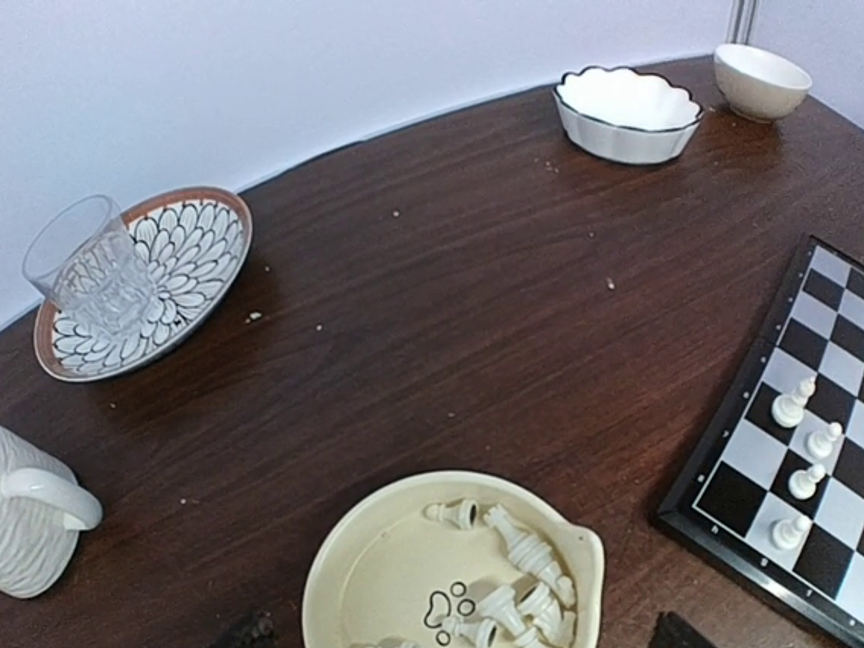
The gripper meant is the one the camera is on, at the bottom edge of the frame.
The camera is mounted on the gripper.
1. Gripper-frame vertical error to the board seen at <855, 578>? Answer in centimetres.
Down: 8.9 cm.
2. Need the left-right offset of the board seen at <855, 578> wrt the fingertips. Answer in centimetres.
Right: 20.5 cm.
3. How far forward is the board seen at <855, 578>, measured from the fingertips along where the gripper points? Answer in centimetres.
7.6 cm.
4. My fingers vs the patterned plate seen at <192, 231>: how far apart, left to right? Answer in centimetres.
Left: 23.7 cm.
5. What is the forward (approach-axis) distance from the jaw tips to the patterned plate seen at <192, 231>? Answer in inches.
13.7 in.
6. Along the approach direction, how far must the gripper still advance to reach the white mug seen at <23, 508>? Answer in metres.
0.098 m.
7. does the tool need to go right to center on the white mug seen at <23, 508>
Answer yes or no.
No.
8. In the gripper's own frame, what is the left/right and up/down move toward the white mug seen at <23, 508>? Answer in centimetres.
Left: 24.9 cm and down: 6.8 cm.
